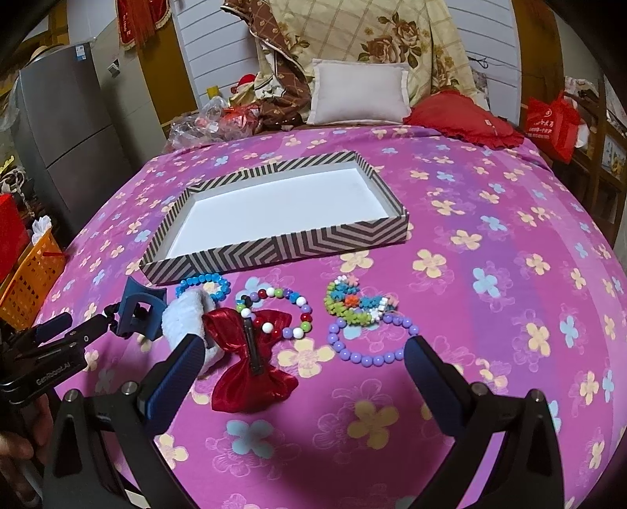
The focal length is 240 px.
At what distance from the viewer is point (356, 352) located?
0.180m

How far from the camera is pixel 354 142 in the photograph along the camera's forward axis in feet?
1.573

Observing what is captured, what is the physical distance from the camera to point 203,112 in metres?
0.868

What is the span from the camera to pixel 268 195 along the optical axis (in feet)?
1.261

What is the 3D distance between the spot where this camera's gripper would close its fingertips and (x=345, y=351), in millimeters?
69

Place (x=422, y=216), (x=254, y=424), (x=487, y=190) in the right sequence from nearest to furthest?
(x=254, y=424), (x=422, y=216), (x=487, y=190)

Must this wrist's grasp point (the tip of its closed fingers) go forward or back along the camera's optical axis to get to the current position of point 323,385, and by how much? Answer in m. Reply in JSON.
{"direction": "forward", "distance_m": 0.041}

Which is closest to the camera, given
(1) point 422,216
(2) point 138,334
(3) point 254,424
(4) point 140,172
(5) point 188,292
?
(3) point 254,424

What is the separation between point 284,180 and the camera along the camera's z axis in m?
0.412

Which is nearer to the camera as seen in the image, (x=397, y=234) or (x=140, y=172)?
(x=397, y=234)

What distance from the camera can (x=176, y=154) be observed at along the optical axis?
77.0 centimetres

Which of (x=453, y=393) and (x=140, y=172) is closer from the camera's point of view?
(x=453, y=393)

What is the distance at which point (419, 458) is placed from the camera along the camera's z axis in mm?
114

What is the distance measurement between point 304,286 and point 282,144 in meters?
0.504

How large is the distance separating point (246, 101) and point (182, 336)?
1102mm

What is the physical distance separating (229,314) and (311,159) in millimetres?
314

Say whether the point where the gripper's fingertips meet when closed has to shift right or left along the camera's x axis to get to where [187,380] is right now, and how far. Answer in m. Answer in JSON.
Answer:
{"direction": "left", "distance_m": 0.049}

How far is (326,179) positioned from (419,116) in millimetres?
542

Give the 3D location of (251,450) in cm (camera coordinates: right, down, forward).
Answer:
(-3.8, 13.8, 14.0)

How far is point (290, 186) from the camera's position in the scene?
392 millimetres

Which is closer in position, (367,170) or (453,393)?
(453,393)

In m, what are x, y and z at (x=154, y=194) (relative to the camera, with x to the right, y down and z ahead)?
(-0.410, -0.204, 0.548)

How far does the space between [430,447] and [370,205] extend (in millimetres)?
296

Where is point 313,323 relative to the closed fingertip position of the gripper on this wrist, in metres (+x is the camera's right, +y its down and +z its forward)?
(0.008, 0.013, 0.083)

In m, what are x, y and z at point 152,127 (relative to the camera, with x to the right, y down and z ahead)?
(-1.037, -0.972, 1.199)

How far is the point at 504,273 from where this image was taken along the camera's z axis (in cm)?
20.1

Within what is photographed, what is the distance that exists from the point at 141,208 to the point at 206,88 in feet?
3.154
